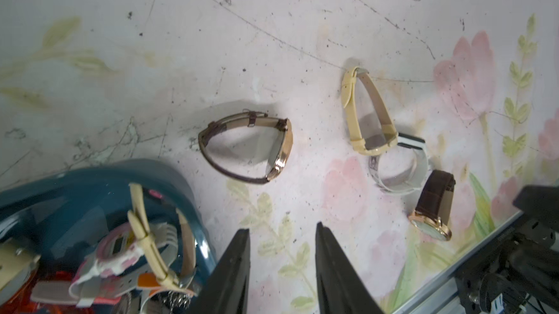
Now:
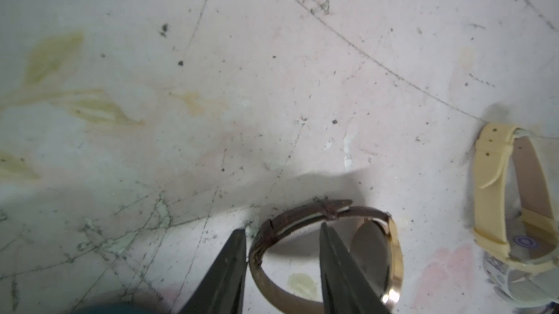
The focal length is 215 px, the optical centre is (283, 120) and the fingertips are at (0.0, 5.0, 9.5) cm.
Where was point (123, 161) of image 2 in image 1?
[105, 96]
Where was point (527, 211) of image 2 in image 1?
[382, 126]
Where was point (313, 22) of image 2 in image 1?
[222, 10]
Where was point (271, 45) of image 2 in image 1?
[197, 23]
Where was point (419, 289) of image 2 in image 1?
[326, 191]
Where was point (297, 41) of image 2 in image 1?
[213, 21]
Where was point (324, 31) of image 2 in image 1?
[230, 15]
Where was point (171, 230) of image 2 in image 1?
[139, 144]
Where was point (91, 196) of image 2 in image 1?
[83, 120]
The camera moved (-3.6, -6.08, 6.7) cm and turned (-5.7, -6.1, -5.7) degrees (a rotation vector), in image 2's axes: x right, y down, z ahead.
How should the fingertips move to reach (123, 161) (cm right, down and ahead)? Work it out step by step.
In image 1: (105, 96)
Lens distortion: small
With the camera's turn undone = (105, 96) rotated by (5.7, 6.1, 5.7) degrees = (142, 61)
Disparity in y = 61 - 161 = -100 px
Pixels from centre = 61 - 120 = -59 px
Depth = (focal length × move down - pixels from centre × move ahead) / disparity = (215 × (-6.08) - (-59) × 6.7) / (-100) = (-1307.2 - (-395.3)) / (-100) = -911.9 / (-100) = 9.1 cm
Right of the camera = (x - centre x) × depth / focal length = (123 - 283) × 9.1 / 215 = -6.8 cm
Down from the camera = (y - centre y) × depth / focal length = (161 - 120) × 9.1 / 215 = 1.7 cm
Offset = (right, down, depth) - fingertips = (-6.8, 1.7, 9.1) - (0.0, 5.0, 9.5) = (-6.8, -3.3, -0.4) cm
Between the fingers? no
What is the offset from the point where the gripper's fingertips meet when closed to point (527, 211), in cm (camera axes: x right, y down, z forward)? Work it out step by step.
In image 1: (382, 126)
Lens distortion: small
With the camera's turn undone = (382, 126) rotated by (5.7, 6.1, 5.7) degrees = (411, 116)
Disparity in x = 411 - 527 = -116 px
Pixels from centre = 411 - 283 = 128 px
Depth = (focal length × move right - pixels from centre × move ahead) / disparity = (215 × (-3.6) - 128 × 6.7) / (-116) = (-774 - 857.6) / (-116) = -1631.6 / (-116) = 14.1 cm
Right of the camera ≈ 16.1 cm
Down from the camera ≈ 5.7 cm
Offset = (right, down, depth) - fingertips = (16.1, 5.7, 14.1) - (0.0, 5.0, 9.5) = (16.1, 0.7, 4.6) cm
Between the fingers? no
